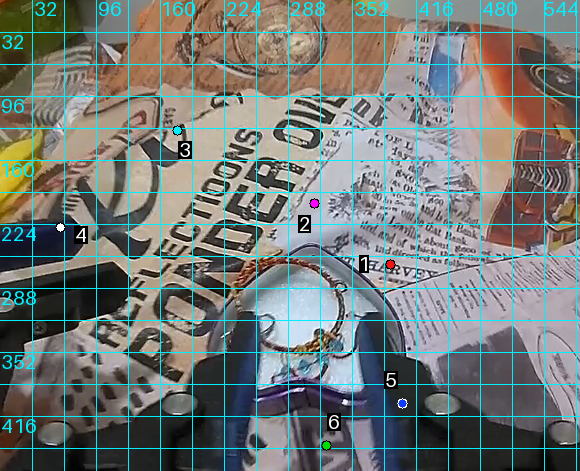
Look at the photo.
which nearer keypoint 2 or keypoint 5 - keypoint 5
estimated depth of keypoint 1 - 271 mm
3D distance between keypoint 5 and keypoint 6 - 131 mm
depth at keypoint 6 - 190 mm
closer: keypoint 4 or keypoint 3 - keypoint 4
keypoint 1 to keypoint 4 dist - 203 mm
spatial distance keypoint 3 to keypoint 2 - 147 mm
